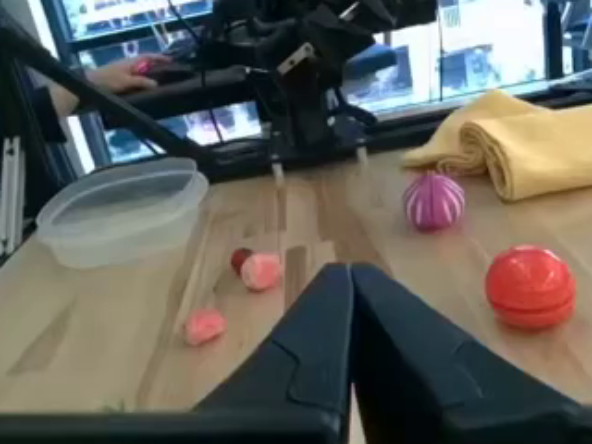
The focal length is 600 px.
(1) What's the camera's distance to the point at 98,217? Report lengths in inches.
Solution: approximately 29.1 in
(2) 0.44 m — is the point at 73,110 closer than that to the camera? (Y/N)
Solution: N
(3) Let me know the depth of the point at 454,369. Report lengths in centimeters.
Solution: approximately 6.8 cm
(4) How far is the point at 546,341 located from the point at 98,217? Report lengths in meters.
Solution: approximately 0.545 m
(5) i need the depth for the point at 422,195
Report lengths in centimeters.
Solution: approximately 54.2 cm
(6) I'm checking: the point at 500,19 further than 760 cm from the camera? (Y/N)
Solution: N
